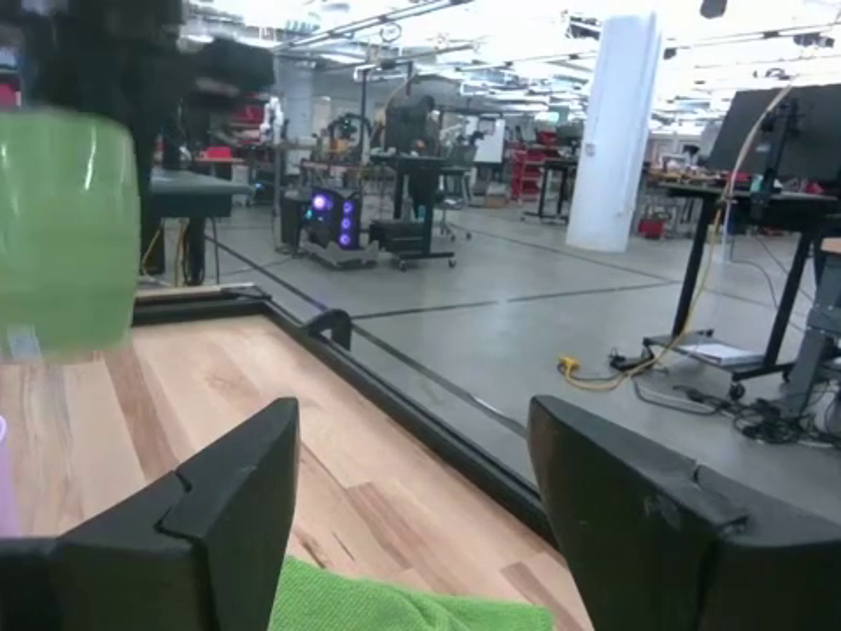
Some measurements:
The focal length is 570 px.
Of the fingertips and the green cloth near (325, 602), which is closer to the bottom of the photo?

The green cloth near (325, 602) is nearer the bottom of the photo than the fingertips.

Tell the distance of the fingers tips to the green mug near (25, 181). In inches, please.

Estimated at 8.3 in.

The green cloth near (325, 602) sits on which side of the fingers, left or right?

Left, I think.

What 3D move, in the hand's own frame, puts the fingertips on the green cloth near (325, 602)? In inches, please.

It's 1.0 in left, 6.0 in down and 3.8 in forward.

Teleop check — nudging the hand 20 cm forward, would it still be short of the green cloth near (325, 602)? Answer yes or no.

No

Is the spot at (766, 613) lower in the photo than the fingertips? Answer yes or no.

Yes.

